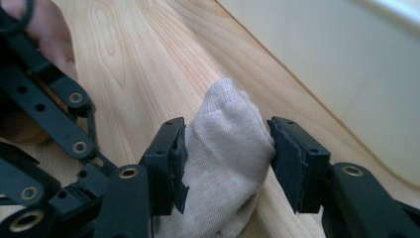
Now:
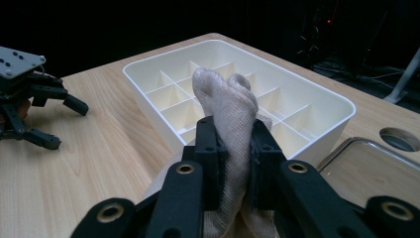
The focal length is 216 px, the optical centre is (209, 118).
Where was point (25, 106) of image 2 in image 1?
moved
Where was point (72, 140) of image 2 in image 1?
[112, 38]
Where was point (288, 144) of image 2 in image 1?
out of view
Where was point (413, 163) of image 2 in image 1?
out of view
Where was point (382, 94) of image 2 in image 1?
out of view
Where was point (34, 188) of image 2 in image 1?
hidden
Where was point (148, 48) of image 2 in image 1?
out of view
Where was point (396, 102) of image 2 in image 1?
out of view
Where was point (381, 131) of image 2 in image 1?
out of view
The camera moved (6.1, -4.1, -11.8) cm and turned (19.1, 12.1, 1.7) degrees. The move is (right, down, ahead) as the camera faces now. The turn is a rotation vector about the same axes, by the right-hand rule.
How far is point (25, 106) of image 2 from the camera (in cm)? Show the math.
In image 1: it moved, so can't triangulate
Depth by eye ≈ 31.9 cm
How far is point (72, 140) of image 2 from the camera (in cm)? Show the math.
In image 1: (112, 38)
Lens distortion: small
With the camera's turn undone = (112, 38) rotated by (-19.1, -12.1, -1.7) degrees = (58, 112)
Shift in y = 112 − 140 = -28 px
Pixels from centre = 112 − 118 = -6 px
Depth = (focal length × move down − pixels from centre × move ahead) / shift = (216 × (-4.1) − (-6) × (-11.8)) / (-28) = (-885.6 − 70.8) / (-28) = -956.4 / (-28) = 34.2 cm
